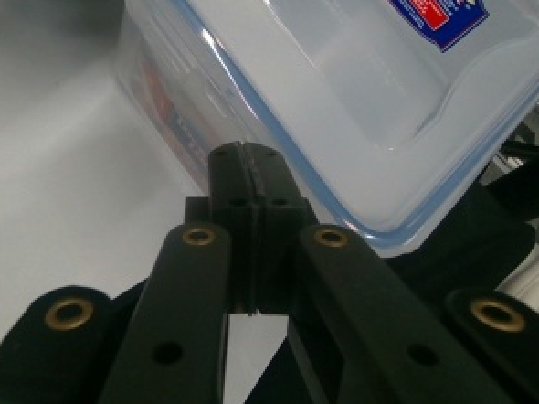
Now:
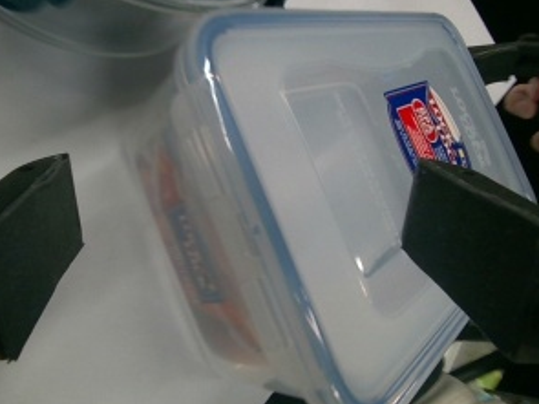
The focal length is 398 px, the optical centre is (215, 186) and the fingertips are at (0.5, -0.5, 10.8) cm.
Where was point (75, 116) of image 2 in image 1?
[72, 58]
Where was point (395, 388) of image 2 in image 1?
[414, 216]
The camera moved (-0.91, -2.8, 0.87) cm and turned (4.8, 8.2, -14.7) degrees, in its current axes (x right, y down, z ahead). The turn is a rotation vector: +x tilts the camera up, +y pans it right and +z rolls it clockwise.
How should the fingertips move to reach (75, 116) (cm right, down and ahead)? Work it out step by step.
In image 1: (72, 58)
Lens distortion: small
Corrected for the turn = (72, 58) rotated by (-4.8, -8.2, 14.7) degrees = (45, 47)
Shift in y = 47 − 116 = -69 px
Pixels from centre = 47 − 186 = -139 px
Depth = (focal length × move down − pixels from centre × move ahead) ÷ shift = (398 × (-2.8) − (-139) × 0.87) ÷ (-69) = (-1114.4 − (-120.93)) ÷ (-69) = -993.47 ÷ (-69) = 14.4 cm
Right of the camera = (x − centre x) × depth ÷ focal length = (75 − 215) × 14.4 ÷ 398 = -5.1 cm
Down from the camera = (y − centre y) × depth ÷ focal length = (116 − 186) × 14.4 ÷ 398 = -2.5 cm
Offset = (right, down, depth) − fingertips = (-5.1, -2.5, 14.4) − (0.5, -0.5, 10.8) = (-5.6, -2.0, 3.6) cm
If I closed now, would that point be between the fingertips? no
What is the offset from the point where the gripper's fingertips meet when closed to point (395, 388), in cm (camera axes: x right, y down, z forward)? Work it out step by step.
In image 1: (414, 216)
Lens distortion: small
Corrected for the turn = (414, 216) rotated by (-4.8, -8.2, 14.7) degrees = (333, 287)
Shift in y = 287 − 388 = -101 px
Pixels from centre = 287 − 186 = 101 px
Depth = (focal length × move down − pixels from centre × move ahead) ÷ shift = (398 × (-2.8) − 101 × 0.87) ÷ (-101) = (-1114.4 − 87.87) ÷ (-101) = -1202.27 ÷ (-101) = 11.9 cm
Right of the camera = (x − centre x) × depth ÷ focal length = (395 − 215) × 11.9 ÷ 398 = 5.4 cm
Down from the camera = (y − centre y) × depth ÷ focal length = (388 − 186) × 11.9 ÷ 398 = 6.0 cm
Offset = (right, down, depth) − fingertips = (5.4, 6.0, 11.9) − (0.5, -0.5, 10.8) = (4.9, 6.5, 1.1) cm
If I closed now, would that point be between the fingertips? no
